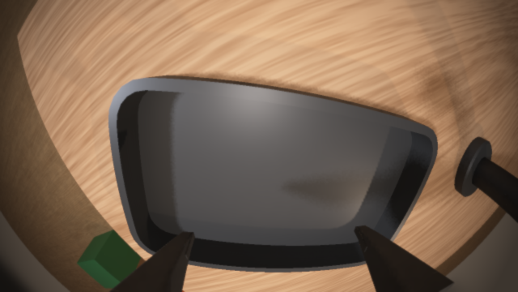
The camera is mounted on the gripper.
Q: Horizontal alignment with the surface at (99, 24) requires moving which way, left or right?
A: The lateral correction needed for the surface at (99, 24) is to the left.
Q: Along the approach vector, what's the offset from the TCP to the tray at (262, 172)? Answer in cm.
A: Looking down the gripper's axis, the fingertips are behind the tray at (262, 172) by 6.1 cm.
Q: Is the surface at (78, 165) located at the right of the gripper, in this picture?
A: No
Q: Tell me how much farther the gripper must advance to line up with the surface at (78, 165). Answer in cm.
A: The remaining forward travel before the fingers are even with the surface at (78, 165) is 5.6 cm.
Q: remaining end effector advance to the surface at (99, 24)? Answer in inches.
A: Projected onto the approach axis, the distance from the fingertips to the surface at (99, 24) comes to 2.4 in.
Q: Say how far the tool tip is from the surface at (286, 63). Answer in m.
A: Measured from the fingertips, the surface at (286, 63) is 0.109 m away.
